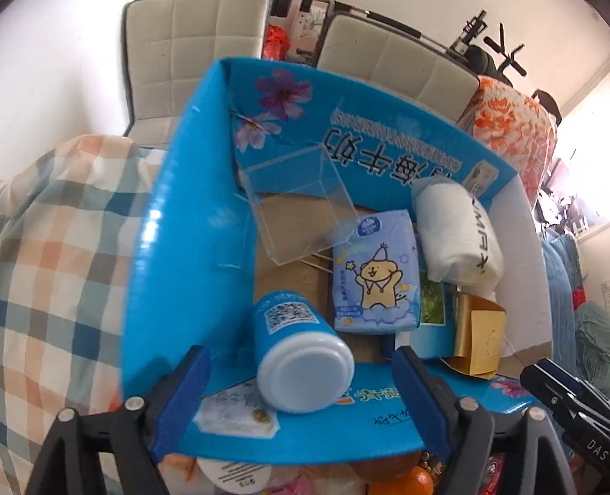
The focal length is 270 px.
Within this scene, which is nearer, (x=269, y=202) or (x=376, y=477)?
(x=376, y=477)

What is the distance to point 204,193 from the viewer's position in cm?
16.2

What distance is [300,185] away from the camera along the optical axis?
0.905 feet

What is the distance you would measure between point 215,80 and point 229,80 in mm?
30

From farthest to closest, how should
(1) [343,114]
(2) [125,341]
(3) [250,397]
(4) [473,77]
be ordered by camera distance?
1. (4) [473,77]
2. (1) [343,114]
3. (3) [250,397]
4. (2) [125,341]

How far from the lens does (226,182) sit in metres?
0.205

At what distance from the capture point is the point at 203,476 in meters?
0.147

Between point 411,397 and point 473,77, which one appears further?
point 473,77

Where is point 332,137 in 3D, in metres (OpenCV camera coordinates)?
(0.026, -0.104, 0.238)

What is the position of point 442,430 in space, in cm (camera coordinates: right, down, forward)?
(4.2, 5.3, 5.8)

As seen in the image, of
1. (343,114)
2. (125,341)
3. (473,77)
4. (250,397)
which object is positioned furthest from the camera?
(473,77)

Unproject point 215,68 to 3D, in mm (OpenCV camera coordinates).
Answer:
(-66, -140, 164)

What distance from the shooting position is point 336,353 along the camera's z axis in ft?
0.398

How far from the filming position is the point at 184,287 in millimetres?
133

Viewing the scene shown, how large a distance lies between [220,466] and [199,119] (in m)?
0.246

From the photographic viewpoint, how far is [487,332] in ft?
0.697

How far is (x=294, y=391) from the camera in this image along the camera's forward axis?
0.397ft

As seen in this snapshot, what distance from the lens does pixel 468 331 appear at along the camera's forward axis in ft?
0.716

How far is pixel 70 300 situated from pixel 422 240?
0.350 meters

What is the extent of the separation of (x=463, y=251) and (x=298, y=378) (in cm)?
17.7

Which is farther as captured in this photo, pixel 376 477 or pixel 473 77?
pixel 473 77

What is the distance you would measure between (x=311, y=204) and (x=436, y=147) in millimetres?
148

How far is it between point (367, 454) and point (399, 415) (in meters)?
0.047
